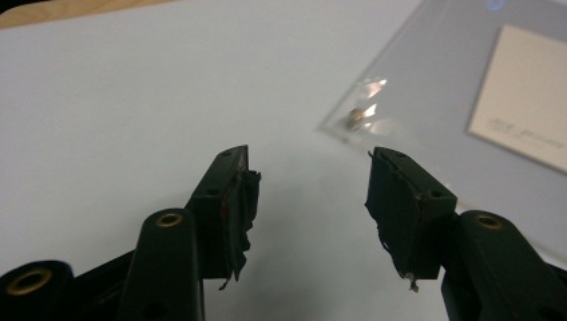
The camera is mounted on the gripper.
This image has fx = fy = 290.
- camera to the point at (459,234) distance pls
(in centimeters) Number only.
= 6.7
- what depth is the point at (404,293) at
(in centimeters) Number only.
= 13.2
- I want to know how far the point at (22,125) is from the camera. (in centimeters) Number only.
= 18.0
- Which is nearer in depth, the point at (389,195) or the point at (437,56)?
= point at (389,195)
